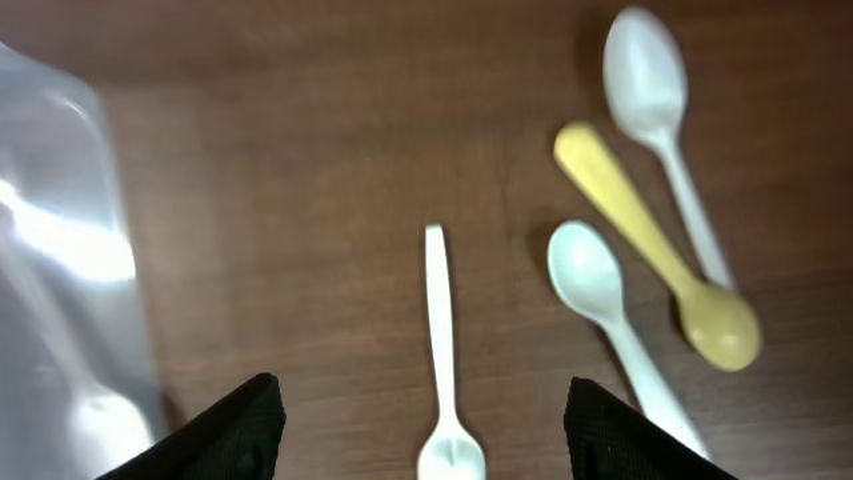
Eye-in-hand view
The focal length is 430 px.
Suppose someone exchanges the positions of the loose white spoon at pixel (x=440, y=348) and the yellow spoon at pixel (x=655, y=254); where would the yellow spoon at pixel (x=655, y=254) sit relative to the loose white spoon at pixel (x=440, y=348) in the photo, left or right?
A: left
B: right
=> A
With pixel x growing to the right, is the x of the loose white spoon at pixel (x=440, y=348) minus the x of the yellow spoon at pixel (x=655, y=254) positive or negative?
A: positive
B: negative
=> B
